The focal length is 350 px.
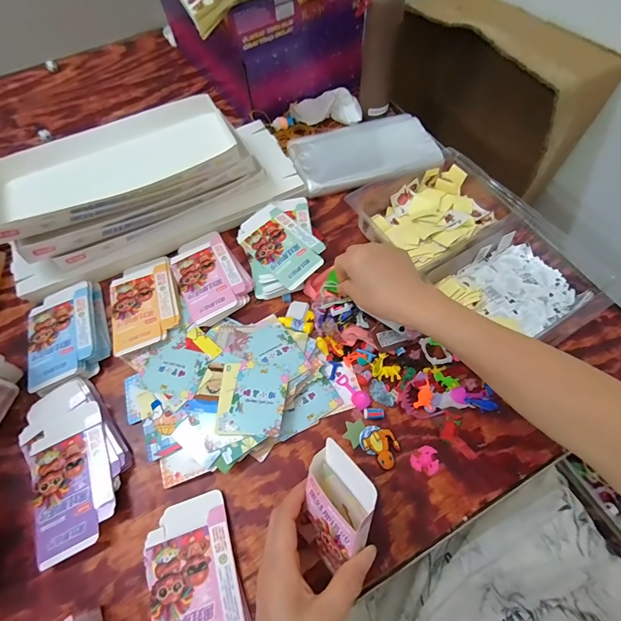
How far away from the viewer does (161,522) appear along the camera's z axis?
1.218 feet

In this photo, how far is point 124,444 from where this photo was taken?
407 millimetres

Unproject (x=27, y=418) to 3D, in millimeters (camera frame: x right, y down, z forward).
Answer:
(-341, 131, 421)

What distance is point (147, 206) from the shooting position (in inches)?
19.16

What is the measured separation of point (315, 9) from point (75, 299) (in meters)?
0.593

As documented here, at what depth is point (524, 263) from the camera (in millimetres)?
503

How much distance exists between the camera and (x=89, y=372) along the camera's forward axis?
1.485 ft

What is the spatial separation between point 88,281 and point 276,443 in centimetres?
35.9

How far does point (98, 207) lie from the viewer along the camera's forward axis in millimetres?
454

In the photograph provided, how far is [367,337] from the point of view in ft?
1.456

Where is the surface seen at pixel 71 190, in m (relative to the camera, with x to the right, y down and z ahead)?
(-0.331, -0.166, 0.484)

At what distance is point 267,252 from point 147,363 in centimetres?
22.0

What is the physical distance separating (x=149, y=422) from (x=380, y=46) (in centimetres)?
66.5

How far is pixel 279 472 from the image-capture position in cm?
39.3

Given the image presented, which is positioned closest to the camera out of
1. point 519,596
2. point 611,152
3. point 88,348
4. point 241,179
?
point 519,596

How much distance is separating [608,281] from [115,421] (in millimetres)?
1044

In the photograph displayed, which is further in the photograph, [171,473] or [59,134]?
[59,134]

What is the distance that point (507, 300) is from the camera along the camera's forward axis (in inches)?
18.30

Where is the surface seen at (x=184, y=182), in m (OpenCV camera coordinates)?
(-0.174, -0.176, 0.480)

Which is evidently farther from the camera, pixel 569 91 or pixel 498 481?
pixel 569 91

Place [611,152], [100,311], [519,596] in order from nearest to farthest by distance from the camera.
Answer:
[519,596]
[100,311]
[611,152]

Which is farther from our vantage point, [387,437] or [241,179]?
[241,179]

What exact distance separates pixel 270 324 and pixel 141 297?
0.631 ft
